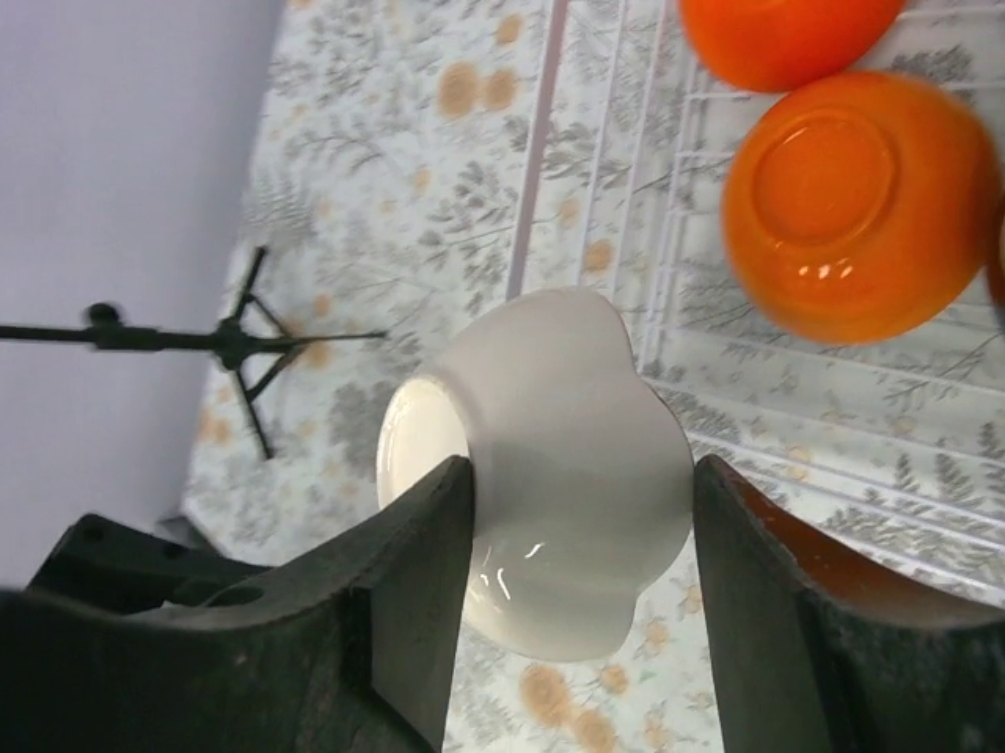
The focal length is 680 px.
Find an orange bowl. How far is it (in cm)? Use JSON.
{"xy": [866, 173], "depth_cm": 24.6}
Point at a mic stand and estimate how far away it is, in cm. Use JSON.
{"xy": [107, 333], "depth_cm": 45.2}
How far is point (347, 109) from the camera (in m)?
0.543
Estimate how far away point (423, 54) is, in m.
0.494
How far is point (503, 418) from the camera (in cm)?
14.5
